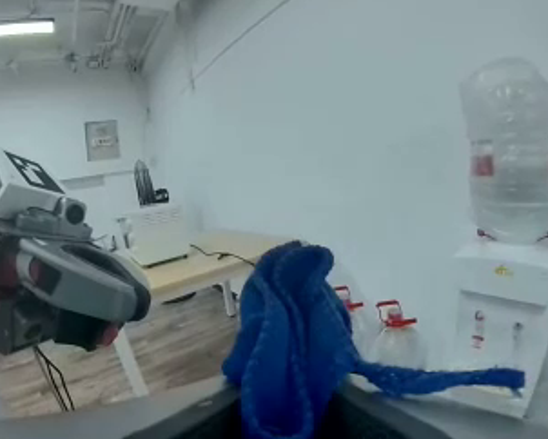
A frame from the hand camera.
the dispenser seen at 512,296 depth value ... 0.55 metres
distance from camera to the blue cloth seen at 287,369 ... 0.09 metres
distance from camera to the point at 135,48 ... 3.20 metres
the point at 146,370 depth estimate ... 1.60 metres
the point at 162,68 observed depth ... 3.09 metres
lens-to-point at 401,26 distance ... 0.93 metres
